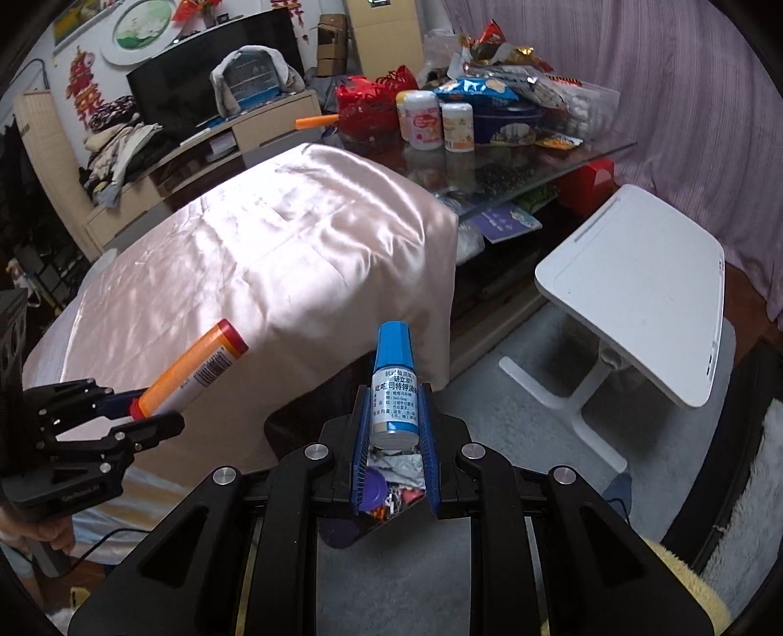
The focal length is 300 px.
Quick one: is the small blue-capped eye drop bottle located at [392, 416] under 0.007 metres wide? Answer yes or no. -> no
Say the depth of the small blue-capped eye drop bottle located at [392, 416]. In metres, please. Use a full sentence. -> The distance between the lens and the small blue-capped eye drop bottle located at [392, 416] is 0.106 metres.
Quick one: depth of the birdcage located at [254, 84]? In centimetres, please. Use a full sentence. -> The range from the camera to the birdcage located at [254, 84] is 114.3 centimetres.
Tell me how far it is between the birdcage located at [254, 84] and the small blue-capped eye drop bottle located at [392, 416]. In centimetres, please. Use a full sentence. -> Measured point to point, the birdcage located at [254, 84] and the small blue-capped eye drop bottle located at [392, 416] are 185.3 centimetres apart.
